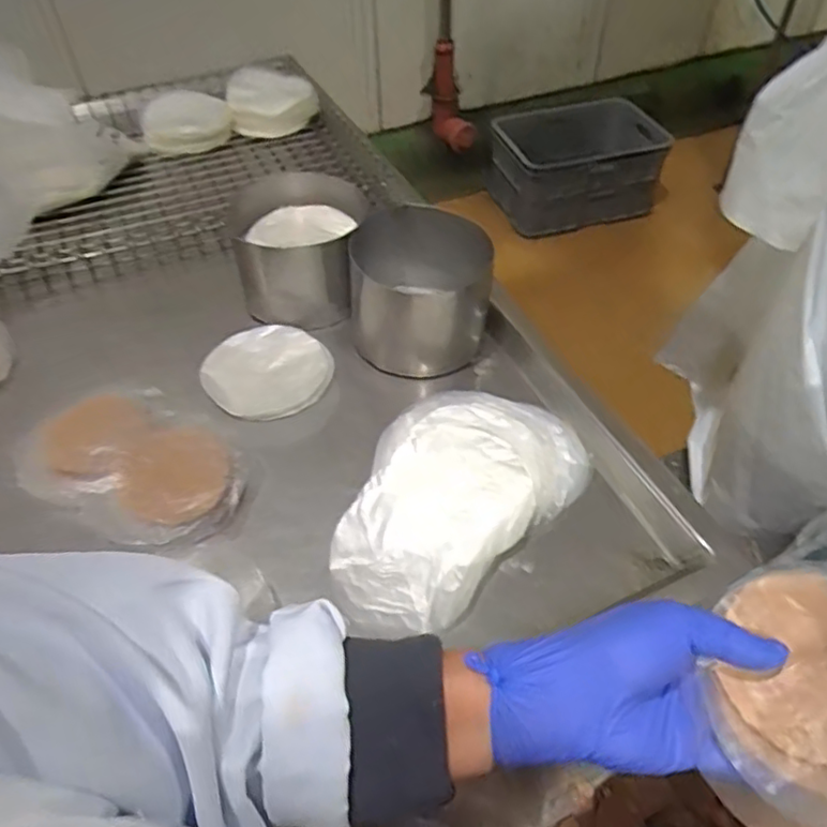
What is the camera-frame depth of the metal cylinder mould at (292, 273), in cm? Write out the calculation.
Edges: (304, 171), (305, 330)
True size across the view ≈ 17.2 cm
Size in pixels = √((305 - 304)² + (330 - 171)²) = 159 px
Focal length ≈ 670 px
Distance = focal length · true size / size in pixels = 670 · 17.2 / 159 = 72.5 cm
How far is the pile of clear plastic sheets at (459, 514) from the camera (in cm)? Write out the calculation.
Edges: (555, 415), (350, 626)
True size across the view ≈ 24.8 cm
Size in pixels = √((555 - 350)² + (626 - 415)²) = 294 px
Distance = focal length · true size / size in pixels = 670 · 24.8 / 294 = 56.5 cm
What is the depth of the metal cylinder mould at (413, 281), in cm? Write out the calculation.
Edges: (420, 205), (420, 378)
True size across the view ≈ 17.6 cm
Size in pixels = 378 - 205 = 173 px
Distance = focal length · true size / size in pixels = 670 · 17.6 / 173 = 68.2 cm
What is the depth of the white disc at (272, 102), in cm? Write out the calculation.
Edges: (225, 99), (318, 99)
True size across the view ≈ 14.5 cm
Size in pixels = 318 - 225 = 93 px
Distance = focal length · true size / size in pixels = 670 · 14.5 / 93 = 104.5 cm
